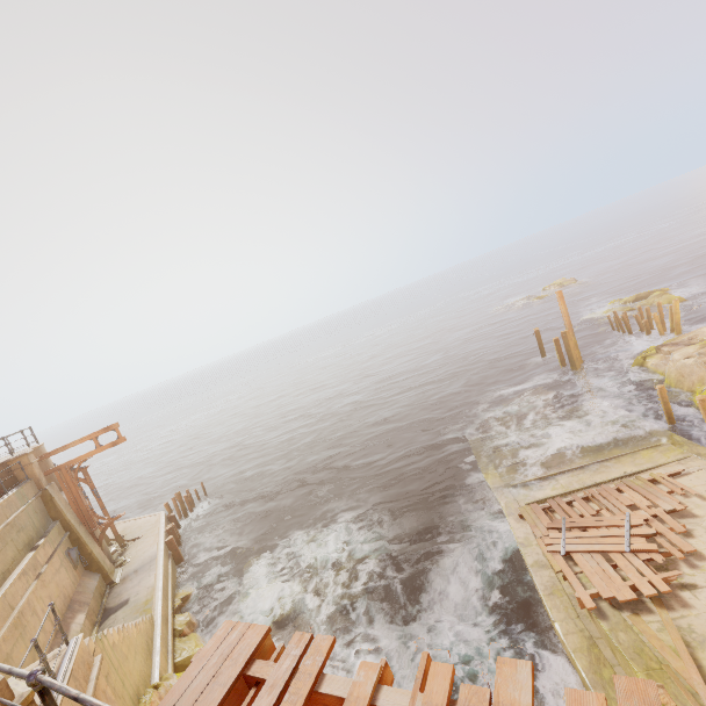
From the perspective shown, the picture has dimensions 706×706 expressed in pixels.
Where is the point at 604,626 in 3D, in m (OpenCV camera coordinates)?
(5.21, 5.69, 7.83)

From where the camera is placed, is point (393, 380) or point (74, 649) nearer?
point (74, 649)

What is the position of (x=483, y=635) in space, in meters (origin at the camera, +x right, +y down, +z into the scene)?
(3.67, 7.98, 10.54)

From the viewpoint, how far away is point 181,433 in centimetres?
6568

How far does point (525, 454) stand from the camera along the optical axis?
1721 cm

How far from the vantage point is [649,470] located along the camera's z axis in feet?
42.5

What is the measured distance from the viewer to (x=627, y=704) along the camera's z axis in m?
1.88

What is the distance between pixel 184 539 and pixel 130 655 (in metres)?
14.8

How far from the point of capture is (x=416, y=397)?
3441 cm

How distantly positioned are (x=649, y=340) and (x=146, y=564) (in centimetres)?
3233

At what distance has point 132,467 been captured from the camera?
175ft

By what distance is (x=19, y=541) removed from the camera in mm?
12813

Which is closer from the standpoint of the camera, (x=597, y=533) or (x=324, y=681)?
(x=324, y=681)

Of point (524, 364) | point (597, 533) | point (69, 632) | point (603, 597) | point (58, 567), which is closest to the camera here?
point (603, 597)

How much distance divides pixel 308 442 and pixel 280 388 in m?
40.5

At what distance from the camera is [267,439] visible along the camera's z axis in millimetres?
40057

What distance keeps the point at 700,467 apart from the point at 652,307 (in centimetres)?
2406

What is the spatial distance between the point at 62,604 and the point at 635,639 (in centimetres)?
1746

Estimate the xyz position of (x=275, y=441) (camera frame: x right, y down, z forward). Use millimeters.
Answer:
(-7951, 9186, 37989)

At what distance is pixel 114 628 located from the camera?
9.63 meters

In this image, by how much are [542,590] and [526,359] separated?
85.0 feet

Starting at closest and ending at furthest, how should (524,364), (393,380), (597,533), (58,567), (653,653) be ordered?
(653,653), (597,533), (58,567), (524,364), (393,380)

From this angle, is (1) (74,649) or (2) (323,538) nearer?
(1) (74,649)
